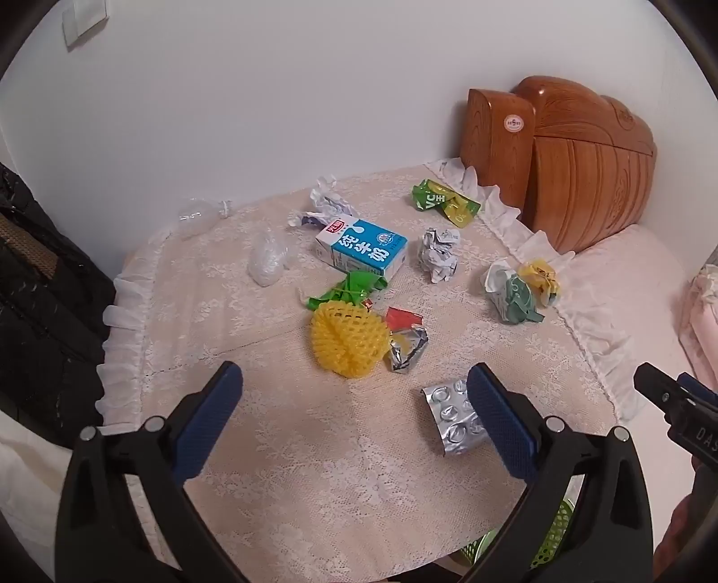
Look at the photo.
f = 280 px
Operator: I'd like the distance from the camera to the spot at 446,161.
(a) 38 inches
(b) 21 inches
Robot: (b)
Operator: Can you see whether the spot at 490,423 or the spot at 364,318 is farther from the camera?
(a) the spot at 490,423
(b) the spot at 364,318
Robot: (b)
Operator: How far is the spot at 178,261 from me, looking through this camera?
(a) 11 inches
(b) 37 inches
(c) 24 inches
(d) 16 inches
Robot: (d)
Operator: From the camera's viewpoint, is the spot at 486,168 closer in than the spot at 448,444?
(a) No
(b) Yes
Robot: (a)
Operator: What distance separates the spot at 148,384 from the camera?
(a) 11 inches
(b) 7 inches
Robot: (a)
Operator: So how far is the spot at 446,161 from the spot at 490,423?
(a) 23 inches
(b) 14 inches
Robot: (a)
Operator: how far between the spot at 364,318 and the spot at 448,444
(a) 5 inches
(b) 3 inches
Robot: (a)
